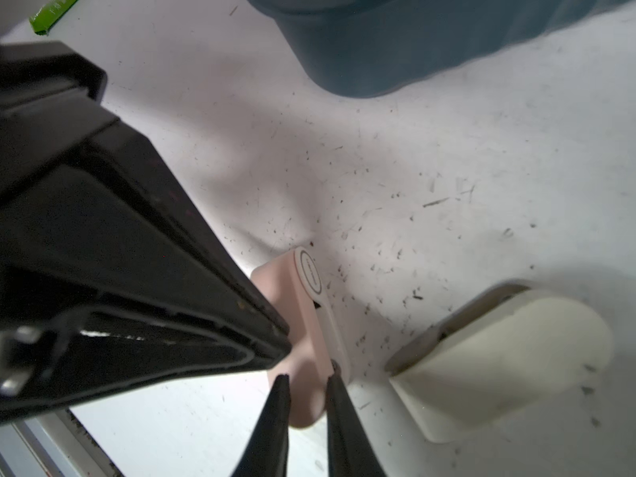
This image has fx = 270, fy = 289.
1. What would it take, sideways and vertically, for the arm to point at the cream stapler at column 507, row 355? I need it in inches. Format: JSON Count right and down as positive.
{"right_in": 2.4, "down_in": -0.9}
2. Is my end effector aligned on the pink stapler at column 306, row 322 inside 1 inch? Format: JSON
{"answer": true}
